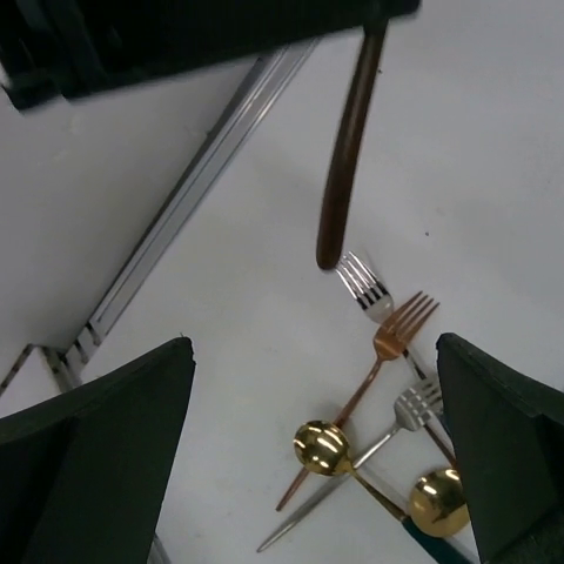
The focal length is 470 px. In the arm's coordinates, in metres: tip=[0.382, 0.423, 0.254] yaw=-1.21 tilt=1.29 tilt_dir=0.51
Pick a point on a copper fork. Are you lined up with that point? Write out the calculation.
Copper fork: pixel (394, 336)
Where the gripper would land if it went straight down: (468, 412)
Offset right in the picture ≈ -0.047 m
Offset up in the picture ≈ 0.058 m
Picture right, in the arm's axes = (cos(yaw), sin(yaw)) = (cos(-1.21), sin(-1.21)) = (0.353, -0.936)
Picture up, in the arm's axes = (-sin(yaw), cos(yaw)) = (0.936, 0.353)
Move = offset right * picture right + offset up * picture up = -0.047 * (0.353, -0.936) + 0.058 * (0.936, 0.353) = (0.038, 0.064) m
Target = tip + move = (0.382, 0.423) + (0.038, 0.064) = (0.420, 0.487) m
Distance to move = sqrt(0.038^2 + 0.064^2) = 0.074 m
Lined up (within 0.02 m)? 0.074 >= 0.02, so no
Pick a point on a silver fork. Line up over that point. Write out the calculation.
Silver fork: pixel (364, 289)
Where the gripper would land if it went straight down: (468, 412)
Offset right in the picture ≈ -0.073 m
Offset up in the picture ≈ 0.106 m
Picture right, in the arm's axes = (cos(yaw), sin(yaw)) = (cos(-1.21), sin(-1.21)) = (0.353, -0.936)
Picture up, in the arm's axes = (-sin(yaw), cos(yaw)) = (0.936, 0.353)
Move = offset right * picture right + offset up * picture up = -0.073 * (0.353, -0.936) + 0.106 * (0.936, 0.353) = (0.073, 0.106) m
Target = tip + move = (0.382, 0.423) + (0.073, 0.106) = (0.455, 0.529) m
Distance to move = sqrt(0.073^2 + 0.106^2) = 0.129 m
Lined up before the move (within 0.02 m)? 0.129 >= 0.02, so no
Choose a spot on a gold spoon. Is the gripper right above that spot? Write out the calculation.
Gold spoon: pixel (323, 447)
Where the gripper would land if it went straight down: (468, 412)
Offset right in the picture ≈ -0.105 m
Offset up in the picture ≈ -0.021 m
Picture right, in the arm's axes = (cos(yaw), sin(yaw)) = (cos(-1.21), sin(-1.21)) = (0.353, -0.936)
Picture up, in the arm's axes = (-sin(yaw), cos(yaw)) = (0.936, 0.353)
Move = offset right * picture right + offset up * picture up = -0.105 * (0.353, -0.936) + (-0.021) * (0.936, 0.353) = (-0.057, 0.091) m
Target = tip + move = (0.382, 0.423) + (-0.057, 0.091) = (0.325, 0.514) m
Distance to move = sqrt((-0.057)^2 + 0.091^2) = 0.107 m
Lined up (within 0.02 m)? 0.107 >= 0.02, so no
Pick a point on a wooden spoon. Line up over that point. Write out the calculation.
Wooden spoon: pixel (347, 153)
Where the gripper would land if it went straight down: (468, 412)
Offset right in the picture ≈ 0.026 m (measured parallel to the ground, though from here the point appears left of the landing spot)
Offset up in the picture ≈ 0.048 m
Picture right, in the arm's axes = (cos(yaw), sin(yaw)) = (cos(-1.21), sin(-1.21)) = (0.353, -0.936)
Picture up, in the arm's axes = (-sin(yaw), cos(yaw)) = (0.936, 0.353)
Move = offset right * picture right + offset up * picture up = 0.026 * (0.353, -0.936) + 0.048 * (0.936, 0.353) = (0.054, -0.007) m
Target = tip + move = (0.382, 0.423) + (0.054, -0.007) = (0.436, 0.416) m
Distance to move = sqrt(0.054^2 + (-0.007)^2) = 0.054 m
Lined up before the move (within 0.02 m)? 0.054 >= 0.02, so no
